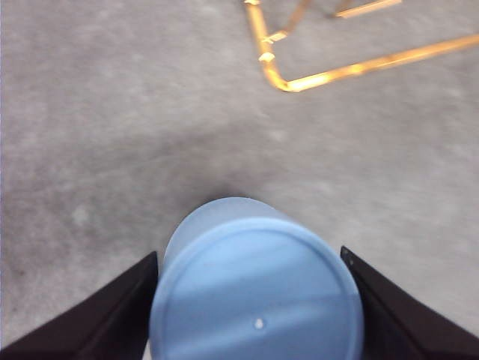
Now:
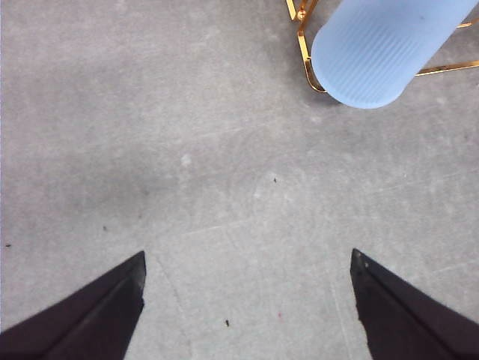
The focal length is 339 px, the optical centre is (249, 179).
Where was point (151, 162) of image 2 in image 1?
[25, 224]
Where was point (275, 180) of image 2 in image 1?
hidden
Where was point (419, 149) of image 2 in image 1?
[425, 168]
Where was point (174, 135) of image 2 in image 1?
[59, 178]
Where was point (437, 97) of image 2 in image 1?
[449, 89]
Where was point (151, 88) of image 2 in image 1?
[17, 106]
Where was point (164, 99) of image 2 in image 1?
[38, 122]
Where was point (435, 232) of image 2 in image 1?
[448, 285]
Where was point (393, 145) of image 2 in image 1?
[388, 166]
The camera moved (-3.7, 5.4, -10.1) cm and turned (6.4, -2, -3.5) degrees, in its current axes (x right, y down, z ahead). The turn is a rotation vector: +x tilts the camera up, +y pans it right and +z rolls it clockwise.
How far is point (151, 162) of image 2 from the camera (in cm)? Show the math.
In image 1: (25, 224)
Lens distortion: small
Without the rotation = (25, 224) rotated by (-6.4, 2, 3.5) degrees = (34, 248)
Parallax in x = 34 - 151 = -117 px
Pixels from centre = 34 - 249 = -215 px
Depth = (focal length * move right - pixels from centre * move ahead) / parallax = (339 * (-3.7) - (-215) * (-10.1)) / (-117) = (-1254.3 - 2171.5) / (-117) = -3425.8 / (-117) = 29.3 cm
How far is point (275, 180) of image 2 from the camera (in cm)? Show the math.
In image 1: hidden, so can't triangulate
Depth by eye ~ 30.4 cm
